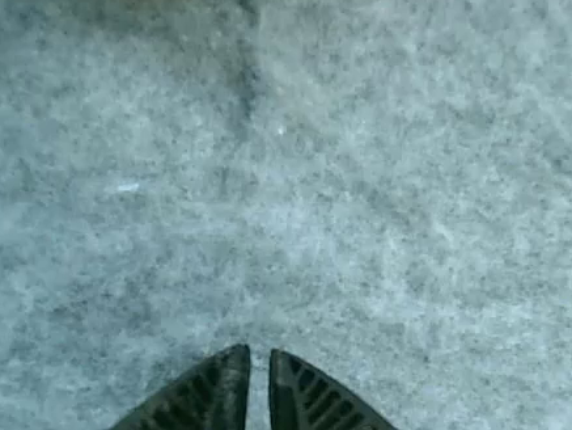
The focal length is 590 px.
If I'm looking through this camera, how far away is the surface at (254,226)? Report lengths in cm. No need to be exact.

14

Compared with the surface at (347,310), is the surface at (351,414) closer to the camera? Answer yes or no.

yes

Give the depth of the surface at (314,108) relative to the camera. Report lengths in cm. No need to be exact.

14

Tell me the distance between the camera and the surface at (98,358). Report lengths in cm. No need to be exact.

13

